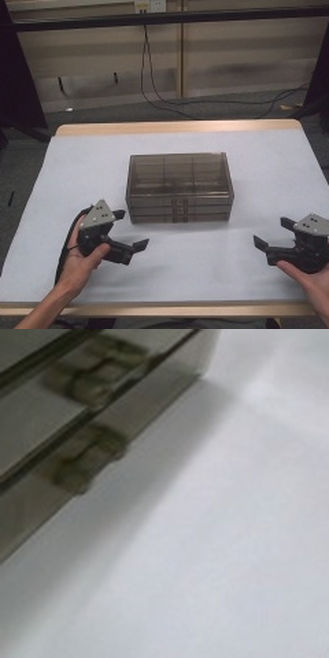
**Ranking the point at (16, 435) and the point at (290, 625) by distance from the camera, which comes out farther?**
the point at (290, 625)

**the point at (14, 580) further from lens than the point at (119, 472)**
no

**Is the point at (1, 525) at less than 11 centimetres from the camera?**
no

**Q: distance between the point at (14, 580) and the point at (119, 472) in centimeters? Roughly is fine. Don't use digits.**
seven centimetres

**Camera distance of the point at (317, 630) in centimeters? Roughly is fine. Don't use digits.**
twenty-one centimetres

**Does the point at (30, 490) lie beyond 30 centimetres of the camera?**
no

